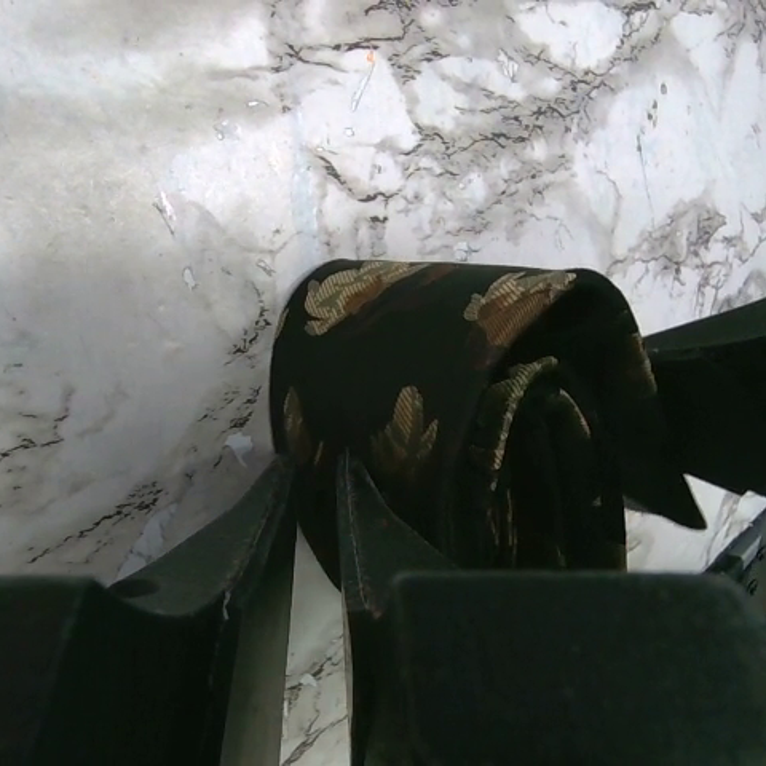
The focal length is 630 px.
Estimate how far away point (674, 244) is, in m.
0.313
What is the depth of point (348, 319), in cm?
14.7
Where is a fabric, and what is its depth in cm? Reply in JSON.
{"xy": [489, 390], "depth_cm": 12.7}
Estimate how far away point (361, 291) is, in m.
0.150
